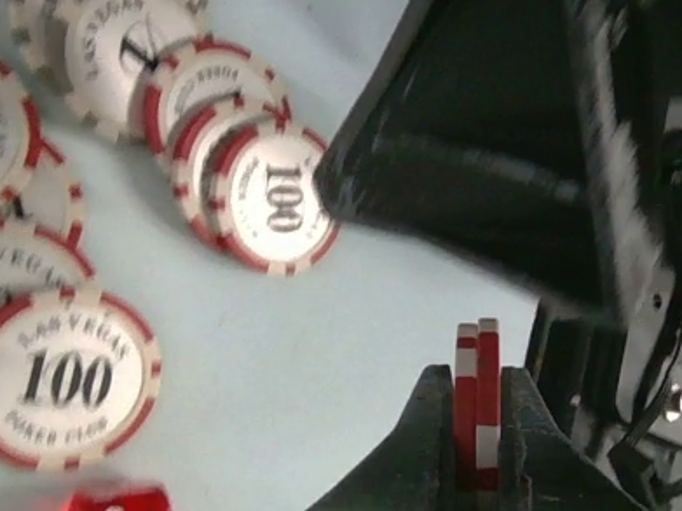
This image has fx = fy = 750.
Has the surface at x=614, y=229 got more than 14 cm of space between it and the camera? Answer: Nope
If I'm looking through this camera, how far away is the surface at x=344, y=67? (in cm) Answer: 22.8 cm
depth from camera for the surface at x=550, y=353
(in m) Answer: 0.263 m
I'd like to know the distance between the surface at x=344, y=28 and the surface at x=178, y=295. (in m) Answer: 0.094 m
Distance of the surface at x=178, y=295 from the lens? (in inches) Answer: 7.7 in
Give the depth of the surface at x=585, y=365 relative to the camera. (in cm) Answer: 26.4 cm
